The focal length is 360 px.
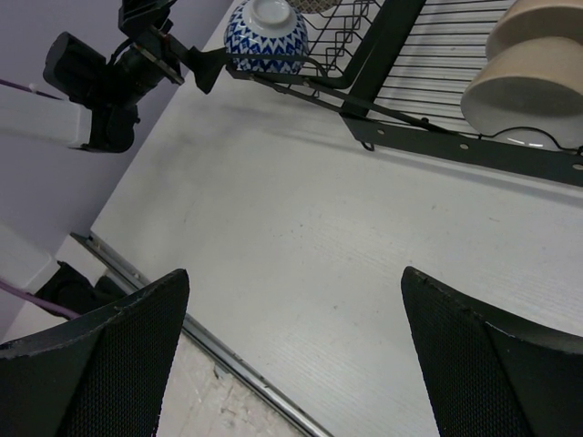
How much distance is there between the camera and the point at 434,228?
39.5 centimetres

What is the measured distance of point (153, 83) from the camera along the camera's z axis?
1.718 ft

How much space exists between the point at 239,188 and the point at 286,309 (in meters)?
0.219

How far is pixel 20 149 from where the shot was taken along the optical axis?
0.657 meters

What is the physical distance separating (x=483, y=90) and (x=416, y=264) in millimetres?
183

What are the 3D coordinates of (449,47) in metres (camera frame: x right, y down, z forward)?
(0.197, -0.231, 0.464)

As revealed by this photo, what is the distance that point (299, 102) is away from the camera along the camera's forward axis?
0.575 meters

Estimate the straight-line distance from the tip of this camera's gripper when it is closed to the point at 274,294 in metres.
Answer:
0.328

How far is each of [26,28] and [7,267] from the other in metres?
0.439

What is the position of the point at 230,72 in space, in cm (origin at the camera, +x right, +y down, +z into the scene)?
(-9.2, -20.6, 48.4)

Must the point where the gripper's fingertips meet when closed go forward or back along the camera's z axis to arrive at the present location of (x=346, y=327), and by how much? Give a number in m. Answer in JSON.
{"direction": "forward", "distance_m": 0.255}

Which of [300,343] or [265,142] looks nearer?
[300,343]

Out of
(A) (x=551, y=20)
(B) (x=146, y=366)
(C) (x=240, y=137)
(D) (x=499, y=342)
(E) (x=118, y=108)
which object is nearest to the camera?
(D) (x=499, y=342)

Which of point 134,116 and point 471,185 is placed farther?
point 134,116

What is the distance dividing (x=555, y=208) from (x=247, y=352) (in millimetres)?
378

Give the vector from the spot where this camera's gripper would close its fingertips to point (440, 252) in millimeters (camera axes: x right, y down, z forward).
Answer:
(153, 12, 232)

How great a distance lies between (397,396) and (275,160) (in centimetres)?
36.2

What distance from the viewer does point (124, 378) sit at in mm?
92

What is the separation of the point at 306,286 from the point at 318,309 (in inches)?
1.32

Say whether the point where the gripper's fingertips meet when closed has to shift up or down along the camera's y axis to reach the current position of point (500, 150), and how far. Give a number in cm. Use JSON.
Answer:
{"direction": "up", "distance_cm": 8.7}

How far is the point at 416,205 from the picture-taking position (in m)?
0.414

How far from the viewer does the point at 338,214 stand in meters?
0.463

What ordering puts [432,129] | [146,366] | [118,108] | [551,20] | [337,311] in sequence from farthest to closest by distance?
[118,108]
[337,311]
[432,129]
[551,20]
[146,366]

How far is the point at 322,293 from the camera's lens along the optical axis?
43.4 centimetres

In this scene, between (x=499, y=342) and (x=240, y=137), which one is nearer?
(x=499, y=342)

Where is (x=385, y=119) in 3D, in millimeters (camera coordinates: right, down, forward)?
(113, -136, 465)

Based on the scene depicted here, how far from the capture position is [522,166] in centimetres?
33.7
